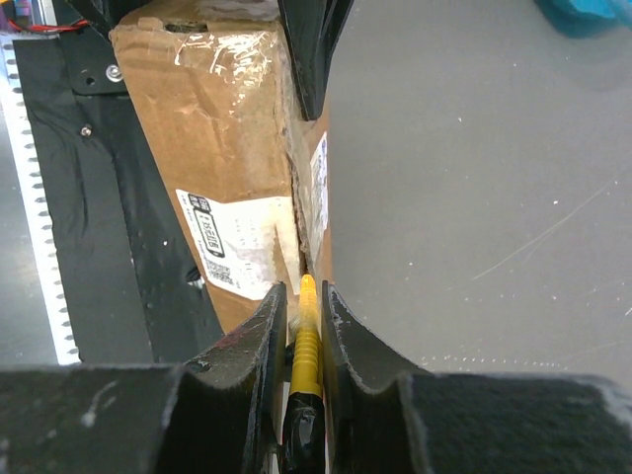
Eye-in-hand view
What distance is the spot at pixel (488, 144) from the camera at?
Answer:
43.5 cm
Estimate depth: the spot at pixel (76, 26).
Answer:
30.2 cm
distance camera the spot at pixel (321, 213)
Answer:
23.8 cm
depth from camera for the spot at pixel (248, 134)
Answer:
15.6 cm
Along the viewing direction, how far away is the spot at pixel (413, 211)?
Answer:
40.3 cm
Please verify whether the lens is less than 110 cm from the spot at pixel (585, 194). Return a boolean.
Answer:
True
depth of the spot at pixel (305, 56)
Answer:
14.5 cm
